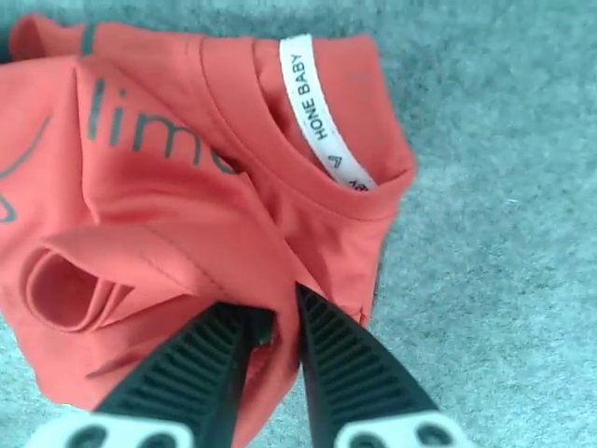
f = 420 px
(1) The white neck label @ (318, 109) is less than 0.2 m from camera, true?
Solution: yes
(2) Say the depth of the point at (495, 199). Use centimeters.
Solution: 17.1 cm
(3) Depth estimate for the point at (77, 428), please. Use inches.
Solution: 2.7 in
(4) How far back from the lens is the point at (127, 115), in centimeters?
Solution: 12.5 cm
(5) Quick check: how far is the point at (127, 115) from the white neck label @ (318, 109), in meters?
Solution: 0.057 m
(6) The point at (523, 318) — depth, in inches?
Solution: 7.8 in
